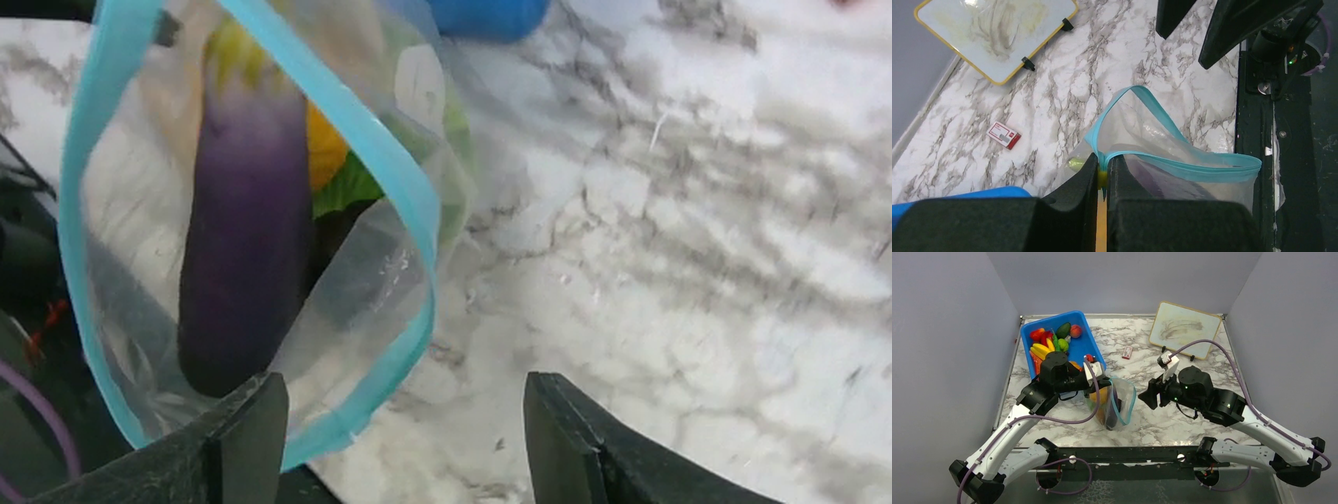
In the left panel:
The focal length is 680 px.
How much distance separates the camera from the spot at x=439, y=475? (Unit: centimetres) The depth is 39.6 centimetres.
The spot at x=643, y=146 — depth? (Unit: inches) I'd say 16.6 inches.
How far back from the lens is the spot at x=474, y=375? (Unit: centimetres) The depth is 40.7 centimetres.
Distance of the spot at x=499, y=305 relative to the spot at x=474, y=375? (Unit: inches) About 1.8 inches apart.
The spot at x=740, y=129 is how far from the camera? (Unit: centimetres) It's 40.9 centimetres away.
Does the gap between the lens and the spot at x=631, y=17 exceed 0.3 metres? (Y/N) Y
